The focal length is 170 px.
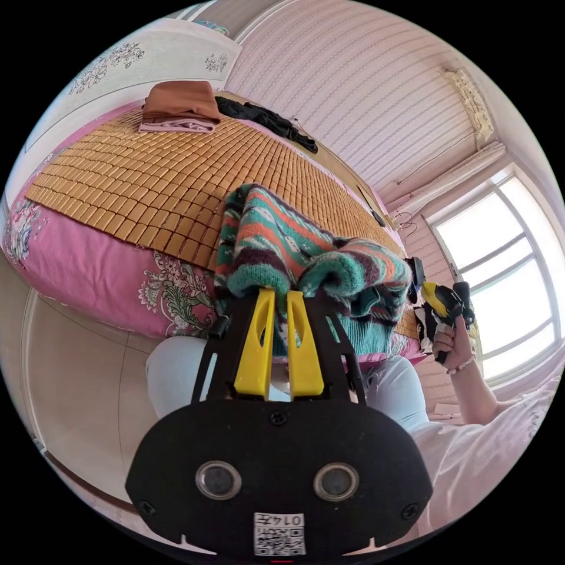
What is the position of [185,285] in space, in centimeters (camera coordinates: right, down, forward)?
(-13.8, -0.5, 20.6)

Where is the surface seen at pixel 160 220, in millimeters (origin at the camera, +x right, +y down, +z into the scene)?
(-197, -109, 206)

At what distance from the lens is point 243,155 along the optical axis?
39.9cm

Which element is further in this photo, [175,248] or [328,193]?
[328,193]

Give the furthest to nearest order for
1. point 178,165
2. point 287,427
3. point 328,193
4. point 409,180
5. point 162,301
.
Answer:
point 409,180, point 328,193, point 178,165, point 162,301, point 287,427

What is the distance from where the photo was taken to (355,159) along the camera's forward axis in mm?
1408

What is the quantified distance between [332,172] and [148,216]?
1.080m

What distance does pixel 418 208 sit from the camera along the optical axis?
1537 millimetres

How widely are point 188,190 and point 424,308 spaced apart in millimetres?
1150

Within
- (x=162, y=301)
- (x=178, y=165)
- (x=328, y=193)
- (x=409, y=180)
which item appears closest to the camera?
(x=162, y=301)

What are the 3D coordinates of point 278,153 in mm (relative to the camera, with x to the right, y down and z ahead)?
(-27, -549, 543)

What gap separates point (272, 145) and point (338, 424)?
855mm

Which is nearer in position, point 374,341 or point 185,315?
point 185,315

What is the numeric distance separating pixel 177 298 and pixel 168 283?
0.025m

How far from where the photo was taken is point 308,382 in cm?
6.3

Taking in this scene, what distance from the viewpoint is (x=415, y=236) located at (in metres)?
1.637

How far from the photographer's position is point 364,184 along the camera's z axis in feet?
4.638

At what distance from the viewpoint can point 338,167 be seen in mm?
1067

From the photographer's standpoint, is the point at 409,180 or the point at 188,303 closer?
the point at 188,303

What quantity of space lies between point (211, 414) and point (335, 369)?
54 millimetres

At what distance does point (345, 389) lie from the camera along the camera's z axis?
6.0 centimetres

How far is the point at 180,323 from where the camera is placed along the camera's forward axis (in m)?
0.193

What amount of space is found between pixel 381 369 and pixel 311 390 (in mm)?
574
